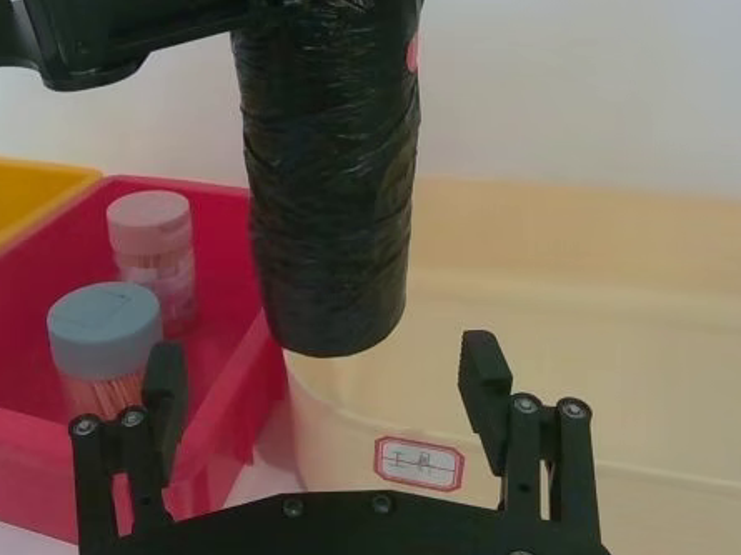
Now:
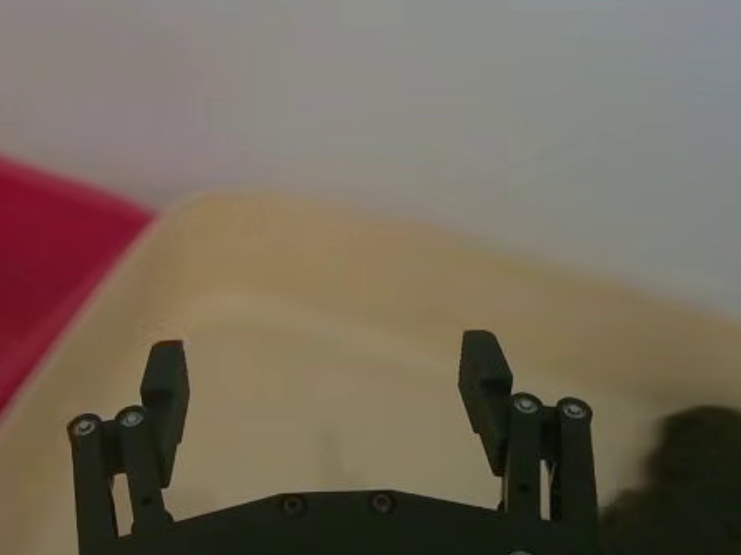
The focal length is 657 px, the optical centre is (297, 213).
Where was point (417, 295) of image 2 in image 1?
[554, 242]
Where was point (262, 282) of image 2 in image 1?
[418, 255]
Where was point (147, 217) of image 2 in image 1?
hidden
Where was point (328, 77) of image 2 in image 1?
[448, 76]
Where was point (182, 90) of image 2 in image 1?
hidden
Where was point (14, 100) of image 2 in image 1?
[181, 151]
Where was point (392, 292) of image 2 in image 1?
[531, 243]
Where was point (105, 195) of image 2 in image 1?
hidden
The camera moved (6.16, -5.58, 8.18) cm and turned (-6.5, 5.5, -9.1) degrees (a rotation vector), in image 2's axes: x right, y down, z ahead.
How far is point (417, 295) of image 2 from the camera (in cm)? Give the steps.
In image 1: (554, 242)
Lens distortion: small
With the camera's turn undone = (554, 242) rotated by (6.5, -5.5, 9.1) degrees = (482, 202)
Parallax in y = 202 − 295 = -93 px
Pixels from centre = 202 − 213 = -11 px
Depth = (focal length × move down − pixels from centre × move ahead) / parallax = (657 × (-5.58) − (-11) × 8.18) / (-93) = (-3666.06 − (-89.98)) / (-93) = -3576.08 / (-93) = 38.5 cm
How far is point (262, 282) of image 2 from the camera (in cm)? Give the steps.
In image 1: (418, 255)
Lens distortion: small
With the camera's turn undone = (418, 255) rotated by (6.5, -5.5, 9.1) degrees = (352, 194)
Parallax in x = 352 − 262 = 90 px
Pixels from centre = 352 − 297 = 55 px
Depth = (focal length × move right − pixels from centre × move ahead) / parallax = (657 × 6.16 − 55 × 8.18) / 90 = (4047.12 − 449.9) / 90 = 3597.22 / 90 = 40.0 cm
